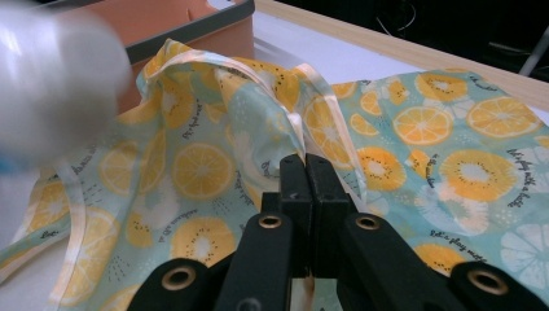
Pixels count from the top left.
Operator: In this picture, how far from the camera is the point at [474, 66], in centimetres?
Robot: about 37.5cm
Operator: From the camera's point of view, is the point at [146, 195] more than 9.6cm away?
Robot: yep
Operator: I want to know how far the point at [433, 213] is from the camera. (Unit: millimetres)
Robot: about 207mm
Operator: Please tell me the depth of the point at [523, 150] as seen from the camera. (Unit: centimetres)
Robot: about 21.6cm
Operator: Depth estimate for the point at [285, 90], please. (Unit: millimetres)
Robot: about 154mm
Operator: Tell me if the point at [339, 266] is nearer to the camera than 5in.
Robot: yep
